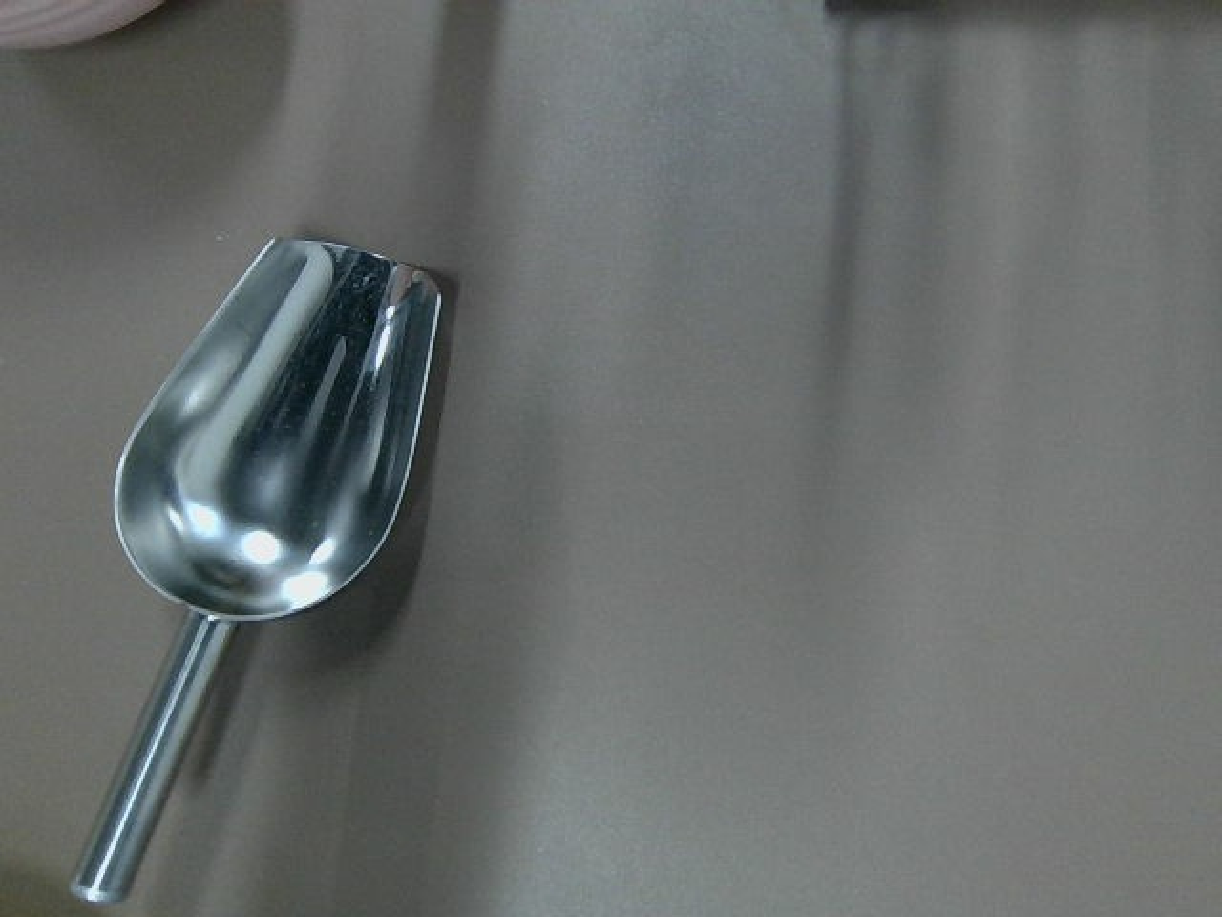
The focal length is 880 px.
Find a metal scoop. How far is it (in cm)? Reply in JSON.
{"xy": [264, 463], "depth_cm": 30.9}
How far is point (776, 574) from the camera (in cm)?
33.8
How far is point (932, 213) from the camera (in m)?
0.348
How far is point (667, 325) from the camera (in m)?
0.346
